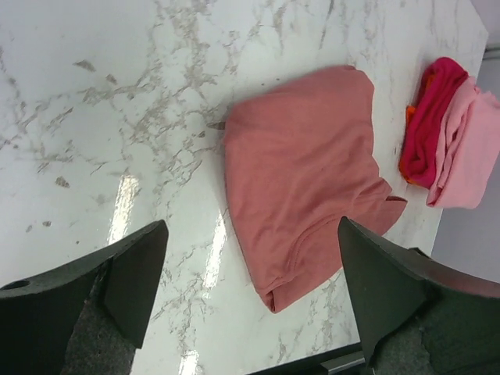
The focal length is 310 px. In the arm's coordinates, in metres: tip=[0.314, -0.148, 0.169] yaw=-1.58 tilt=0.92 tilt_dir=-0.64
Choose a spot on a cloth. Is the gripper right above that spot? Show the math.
Cloth: at (302, 168)
Spot straight below the gripper: (142, 184)
Error right in the image ~ 0.181 m
Error up in the image ~ 0.003 m
Image right, in the arm's axes = (cos(yaw), sin(yaw)) = (cos(-1.58), sin(-1.58)) = (-0.009, -1.000)
Image up, in the arm's axes = (-sin(yaw), cos(yaw)) = (1.000, -0.009)
Move = error right * image right + error up * image up = 0.181 * (-0.009, -1.000) + 0.003 * (1.000, -0.009) = (0.001, -0.181) m
New position = tip + move = (0.314, -0.148) + (0.001, -0.181) = (0.315, -0.329) m
Length of the move = sqrt(0.001**2 + (-0.181)**2) = 0.181 m
Lined up (within 0.02 m)? 0.181 >= 0.02, so no
